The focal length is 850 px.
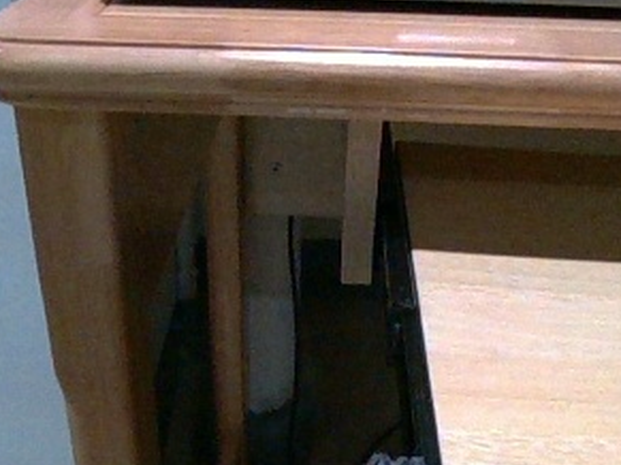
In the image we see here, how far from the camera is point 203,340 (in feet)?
3.341

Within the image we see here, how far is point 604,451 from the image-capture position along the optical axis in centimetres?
24.3

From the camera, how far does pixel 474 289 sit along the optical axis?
1.059 ft

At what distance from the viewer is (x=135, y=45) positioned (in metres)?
0.317

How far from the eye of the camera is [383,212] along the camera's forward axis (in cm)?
37.4

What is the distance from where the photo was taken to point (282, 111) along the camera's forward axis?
325 millimetres

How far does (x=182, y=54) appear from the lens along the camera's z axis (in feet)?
1.033

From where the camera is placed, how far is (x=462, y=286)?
32.4cm

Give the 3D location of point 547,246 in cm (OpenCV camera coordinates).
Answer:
(9.9, 0.6, 35.7)

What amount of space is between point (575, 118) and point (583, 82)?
0.014 m

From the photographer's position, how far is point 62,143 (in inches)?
13.58

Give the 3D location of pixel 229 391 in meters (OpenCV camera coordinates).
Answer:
(-0.096, 0.188, 0.996)

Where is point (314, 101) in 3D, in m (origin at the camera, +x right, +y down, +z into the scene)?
(0.002, -0.047, 0.318)

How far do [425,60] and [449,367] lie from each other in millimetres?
113

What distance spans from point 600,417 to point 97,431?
25.5 centimetres
